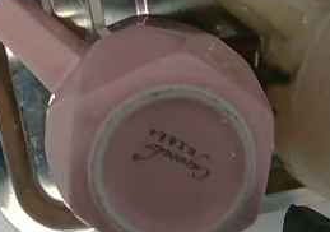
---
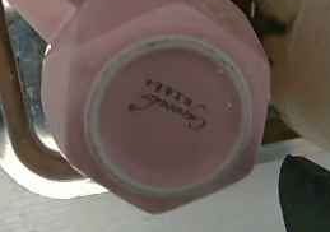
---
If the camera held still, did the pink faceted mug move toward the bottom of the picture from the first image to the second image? No.
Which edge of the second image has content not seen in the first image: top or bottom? Bottom.
